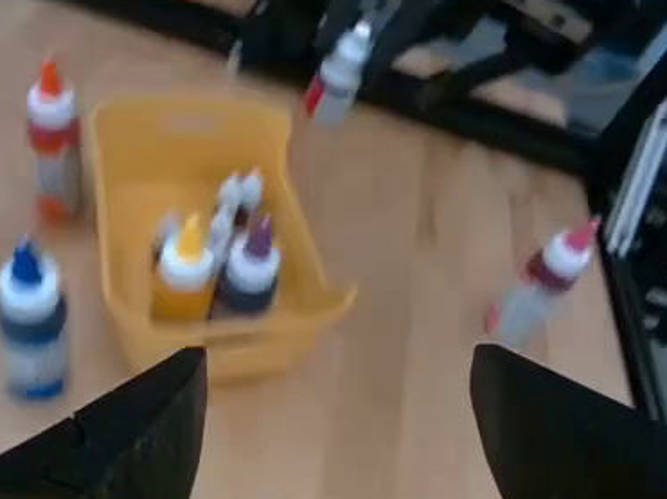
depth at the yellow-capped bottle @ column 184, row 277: 303 millimetres
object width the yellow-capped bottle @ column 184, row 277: 28 millimetres
